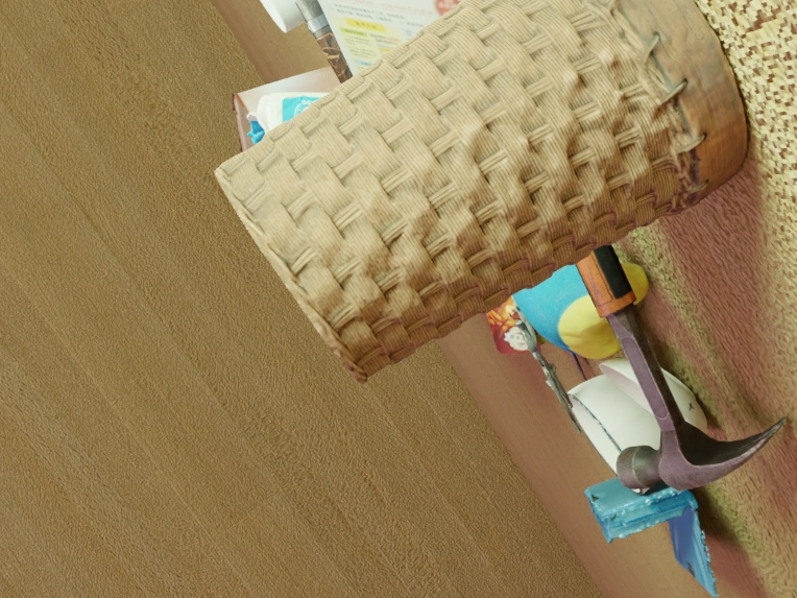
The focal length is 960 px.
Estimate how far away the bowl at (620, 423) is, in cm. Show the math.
Edges: (568, 391), (616, 469)
Actual span across the view ≈ 8.7 cm
Span in the image = sqrt((616 - 568)^2 + (469 - 391)^2) = 92 px
Depth = focal length * actual span / span in the image = 960 * 8.7 / 92 = 90.8 cm
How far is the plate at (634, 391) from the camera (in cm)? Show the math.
Edges: (599, 363), (707, 429)
Actual span across the view ≈ 10.3 cm
Span in the image = sqrt((707 - 599)^2 + (429 - 363)^2) = 127 px
Depth = focal length * actual span / span in the image = 960 * 10.3 / 127 = 77.9 cm
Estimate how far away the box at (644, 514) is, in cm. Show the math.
Edges: (584, 491), (710, 557)
Actual span across the view ≈ 14.6 cm
Span in the image = sqrt((710 - 584)^2 + (557 - 491)^2) = 142 px
Depth = focal length * actual span / span in the image = 960 * 14.6 / 142 = 98.7 cm
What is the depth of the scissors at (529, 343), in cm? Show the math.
Edges: (513, 325), (582, 429)
Actual span across the view ≈ 10.8 cm
Span in the image = sqrt((582 - 513)^2 + (429 - 325)^2) = 125 px
Depth = focal length * actual span / span in the image = 960 * 10.8 / 125 = 82.9 cm
